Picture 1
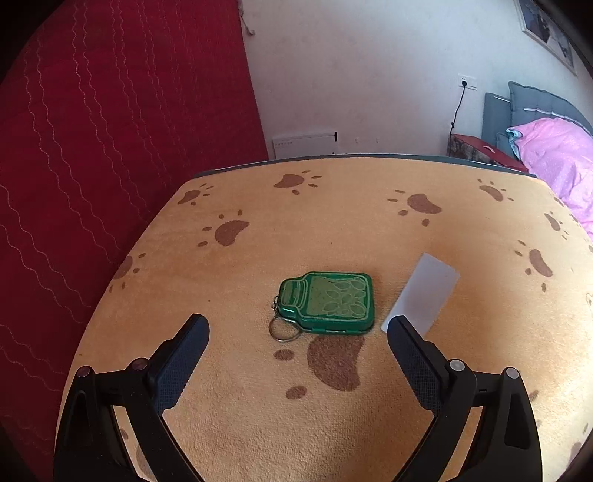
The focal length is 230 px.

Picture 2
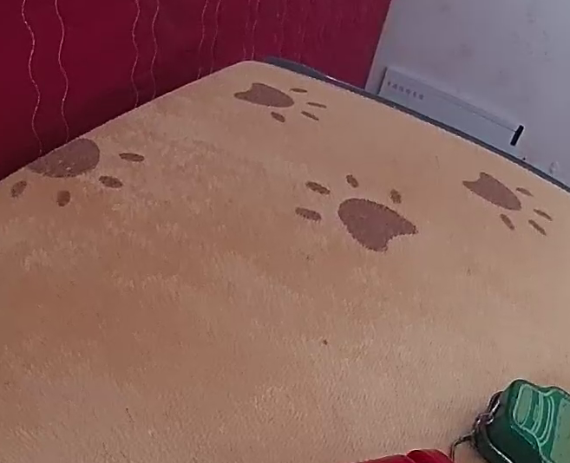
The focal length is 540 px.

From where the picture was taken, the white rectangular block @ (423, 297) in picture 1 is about 12.7 centimetres away.
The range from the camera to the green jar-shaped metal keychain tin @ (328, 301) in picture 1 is 14.2 centimetres.
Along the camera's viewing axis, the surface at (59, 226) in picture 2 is 21.1 centimetres out.
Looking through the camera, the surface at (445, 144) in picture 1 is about 116.3 centimetres away.
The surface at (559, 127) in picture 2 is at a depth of 130.1 centimetres.
